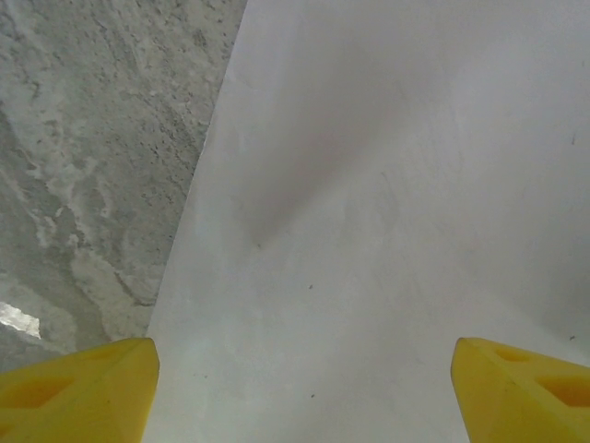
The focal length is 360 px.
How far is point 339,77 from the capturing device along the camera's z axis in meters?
0.111

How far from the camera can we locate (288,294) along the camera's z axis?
116mm

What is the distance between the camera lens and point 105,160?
9.3 centimetres

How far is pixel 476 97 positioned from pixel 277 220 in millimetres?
85

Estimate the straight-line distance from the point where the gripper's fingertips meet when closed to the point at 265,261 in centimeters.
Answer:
3.2

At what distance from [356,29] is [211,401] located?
0.124 meters

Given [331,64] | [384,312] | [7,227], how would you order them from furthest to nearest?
[384,312], [331,64], [7,227]

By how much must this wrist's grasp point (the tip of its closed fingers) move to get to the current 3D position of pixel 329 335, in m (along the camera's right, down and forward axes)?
(0.009, 0.004, 0.031)

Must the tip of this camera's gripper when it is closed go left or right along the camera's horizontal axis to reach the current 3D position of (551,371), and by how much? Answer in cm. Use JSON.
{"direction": "right", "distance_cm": 4.8}

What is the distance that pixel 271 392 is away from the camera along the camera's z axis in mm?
119

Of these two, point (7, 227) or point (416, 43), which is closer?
point (7, 227)

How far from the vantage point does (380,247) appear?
4.93 inches

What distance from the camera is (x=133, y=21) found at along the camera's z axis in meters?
0.090

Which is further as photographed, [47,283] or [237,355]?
[237,355]

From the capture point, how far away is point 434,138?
0.415 ft

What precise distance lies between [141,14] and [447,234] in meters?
0.120

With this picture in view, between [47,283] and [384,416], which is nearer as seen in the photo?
[47,283]

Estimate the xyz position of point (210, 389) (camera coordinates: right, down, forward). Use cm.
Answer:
(-2.8, 5.2, 11.2)

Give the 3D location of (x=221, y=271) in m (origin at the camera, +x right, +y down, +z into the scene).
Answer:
(-0.023, 0.015, 0.108)

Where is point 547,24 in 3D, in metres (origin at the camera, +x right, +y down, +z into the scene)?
(0.094, -0.075, 0.136)

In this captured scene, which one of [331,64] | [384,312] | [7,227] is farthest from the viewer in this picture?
[384,312]

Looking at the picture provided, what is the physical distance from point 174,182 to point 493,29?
122 millimetres

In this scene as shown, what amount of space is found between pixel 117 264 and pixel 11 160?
0.115 ft

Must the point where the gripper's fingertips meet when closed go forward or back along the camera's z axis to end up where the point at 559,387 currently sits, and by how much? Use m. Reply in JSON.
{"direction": "back", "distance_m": 0.024}

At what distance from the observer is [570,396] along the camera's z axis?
7.0 cm

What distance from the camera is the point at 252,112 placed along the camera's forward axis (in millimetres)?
104
